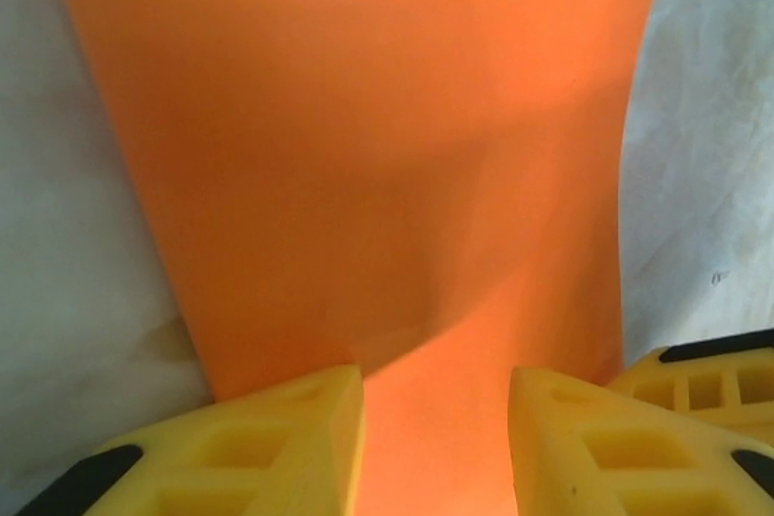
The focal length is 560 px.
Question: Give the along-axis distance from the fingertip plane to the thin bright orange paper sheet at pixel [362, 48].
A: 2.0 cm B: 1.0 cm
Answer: B: 1.0 cm

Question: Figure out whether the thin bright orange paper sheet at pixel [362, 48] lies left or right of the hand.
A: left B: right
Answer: A: left

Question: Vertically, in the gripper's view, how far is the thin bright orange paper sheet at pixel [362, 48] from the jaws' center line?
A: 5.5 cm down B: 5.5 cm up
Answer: B: 5.5 cm up

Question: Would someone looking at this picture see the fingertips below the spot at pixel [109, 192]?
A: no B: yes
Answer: B: yes

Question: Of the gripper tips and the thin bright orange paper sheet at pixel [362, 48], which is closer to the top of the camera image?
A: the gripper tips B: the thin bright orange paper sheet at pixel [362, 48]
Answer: B: the thin bright orange paper sheet at pixel [362, 48]

